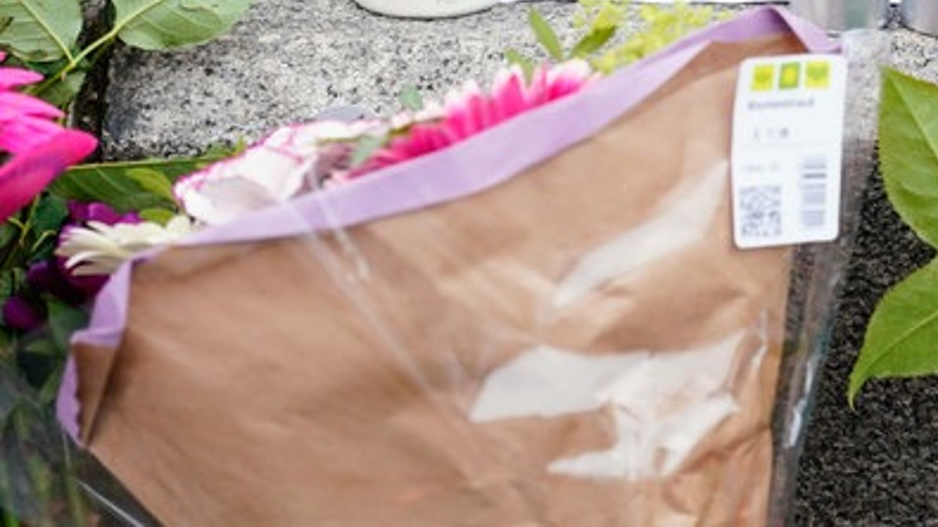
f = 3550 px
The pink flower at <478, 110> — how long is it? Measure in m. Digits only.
0.1
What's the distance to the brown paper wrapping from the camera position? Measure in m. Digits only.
1.2
